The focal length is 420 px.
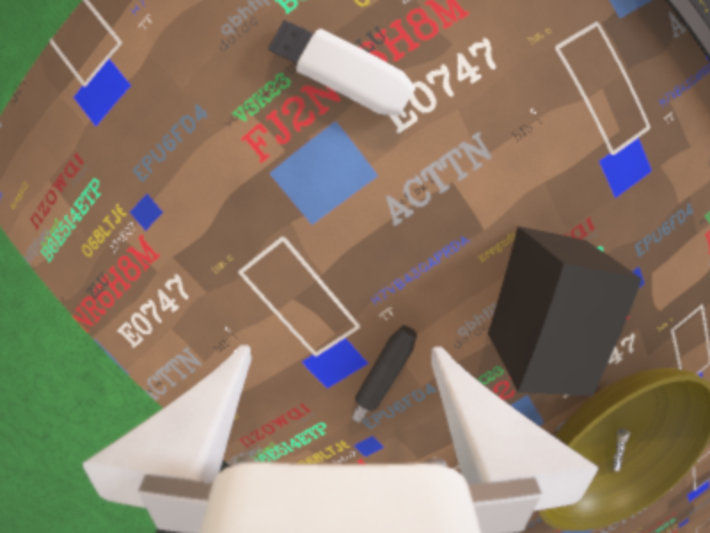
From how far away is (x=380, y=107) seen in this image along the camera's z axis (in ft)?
0.429

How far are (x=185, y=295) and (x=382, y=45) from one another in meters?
0.125

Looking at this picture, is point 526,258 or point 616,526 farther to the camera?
point 616,526

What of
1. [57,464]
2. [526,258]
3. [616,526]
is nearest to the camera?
[526,258]

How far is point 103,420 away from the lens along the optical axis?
3.331 feet

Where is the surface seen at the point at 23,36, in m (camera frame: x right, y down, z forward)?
(-0.749, -0.545, 0.638)

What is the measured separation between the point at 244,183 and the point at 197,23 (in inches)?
2.51

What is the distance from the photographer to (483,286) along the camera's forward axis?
0.534 ft

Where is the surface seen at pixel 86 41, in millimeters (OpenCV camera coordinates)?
(-106, -92, 125)

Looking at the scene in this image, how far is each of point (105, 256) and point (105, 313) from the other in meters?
0.029

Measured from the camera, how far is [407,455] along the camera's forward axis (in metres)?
0.197

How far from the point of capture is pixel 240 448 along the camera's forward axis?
19.6cm

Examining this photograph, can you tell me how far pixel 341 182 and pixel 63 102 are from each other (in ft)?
0.402

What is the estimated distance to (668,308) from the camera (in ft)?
0.545

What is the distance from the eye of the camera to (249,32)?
12.8 centimetres

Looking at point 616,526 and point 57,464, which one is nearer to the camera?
point 616,526

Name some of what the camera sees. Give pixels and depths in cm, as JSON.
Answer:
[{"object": "plug", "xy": [384, 372], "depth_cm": 16.5}, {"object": "block", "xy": [560, 313], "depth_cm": 12.1}, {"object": "bowl", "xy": [650, 450], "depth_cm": 18.9}]

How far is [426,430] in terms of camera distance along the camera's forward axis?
19.0 centimetres
